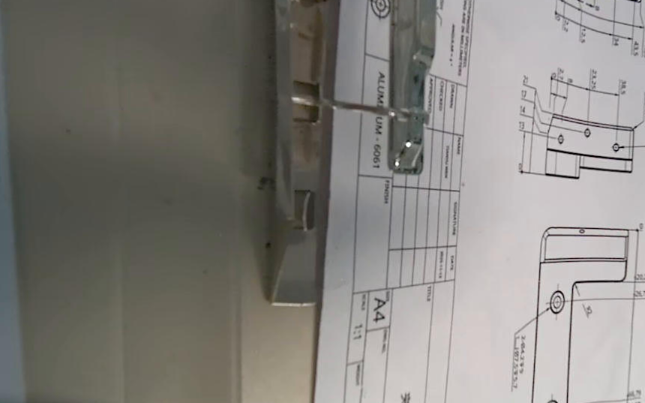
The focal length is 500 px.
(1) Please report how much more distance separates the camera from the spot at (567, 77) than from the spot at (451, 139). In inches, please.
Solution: 1.0
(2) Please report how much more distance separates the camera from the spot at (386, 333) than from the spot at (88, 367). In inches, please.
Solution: 1.3
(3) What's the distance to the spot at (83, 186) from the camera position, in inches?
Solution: 3.9
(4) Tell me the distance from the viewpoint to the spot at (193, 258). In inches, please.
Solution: 4.3
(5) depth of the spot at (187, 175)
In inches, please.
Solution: 4.3
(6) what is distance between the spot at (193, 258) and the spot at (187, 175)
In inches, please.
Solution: 0.6
